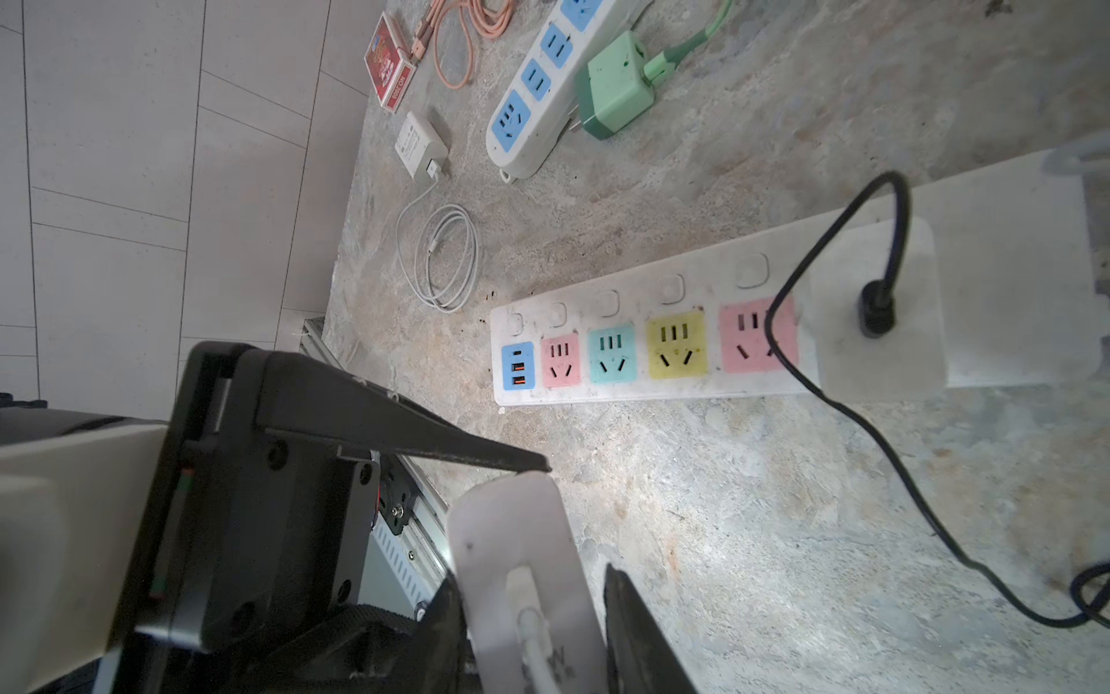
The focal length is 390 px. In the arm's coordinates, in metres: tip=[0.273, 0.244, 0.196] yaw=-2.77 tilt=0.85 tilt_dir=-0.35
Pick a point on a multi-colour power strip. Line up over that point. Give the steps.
Multi-colour power strip: pixel (533, 114)
Going straight down, the gripper lands at: (540, 590)
Gap right in the image ≈ -0.137 m
Gap up in the image ≈ 0.252 m
Image right, in the arm's axes = (cos(yaw), sin(yaw)) = (cos(-2.77), sin(-2.77)) = (-0.932, -0.363)
Image up, in the arm's axes = (-sin(yaw), cos(yaw)) = (0.363, -0.932)
Move = gap right * image right + gap up * image up = -0.137 * (-0.932, -0.363) + 0.252 * (0.363, -0.932) = (0.219, -0.185) m
New position = tip + move = (0.273, 0.244) + (0.219, -0.185) = (0.492, 0.059) m
Distance to move = sqrt(0.219^2 + (-0.185)^2) = 0.287 m
Lined up already (within 0.02 m)? 0.287 >= 0.02, so no
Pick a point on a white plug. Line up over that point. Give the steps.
White plug: pixel (422, 150)
Going straight down, the gripper lands at: (540, 590)
Gap right in the image ≈ -0.300 m
Gap up in the image ≈ 0.288 m
Image right, in the arm's axes = (cos(yaw), sin(yaw)) = (cos(-2.77), sin(-2.77)) = (-0.932, -0.363)
Image up, in the arm's axes = (-sin(yaw), cos(yaw)) = (0.363, -0.932)
Move = gap right * image right + gap up * image up = -0.300 * (-0.932, -0.363) + 0.288 * (0.363, -0.932) = (0.384, -0.160) m
New position = tip + move = (0.273, 0.244) + (0.384, -0.160) = (0.657, 0.084) m
Distance to move = sqrt(0.384^2 + (-0.160)^2) = 0.416 m
Lined up already (within 0.02 m)? 0.416 >= 0.02, so no
